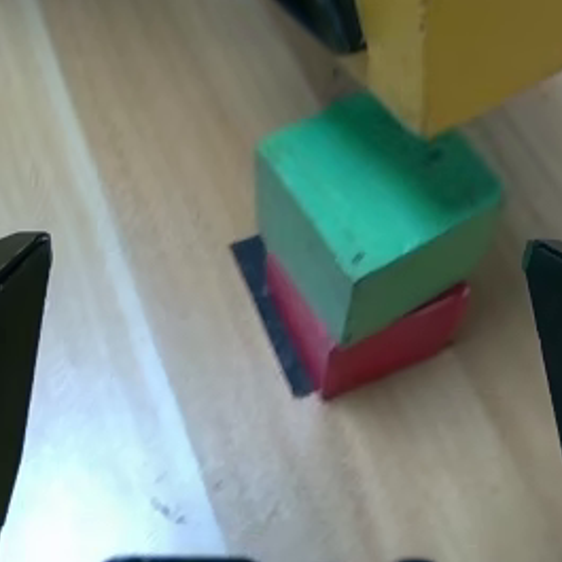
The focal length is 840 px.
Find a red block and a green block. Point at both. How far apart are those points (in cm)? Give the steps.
Red block: at (340, 367), depth ~ 21.7 cm
Green block: at (378, 215), depth ~ 18.0 cm
Gap in the image plane ~ 3.9 cm
Depth gap = 21.7 - 18.0 = 3.7 cm
Total distance = sqrt(gap in the image plane**2 + depth gap**2) = sqrt(3.9**2 + 3.7**2) = 5.4 cm
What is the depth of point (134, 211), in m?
0.270
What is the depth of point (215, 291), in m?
0.254
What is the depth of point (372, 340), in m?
0.209
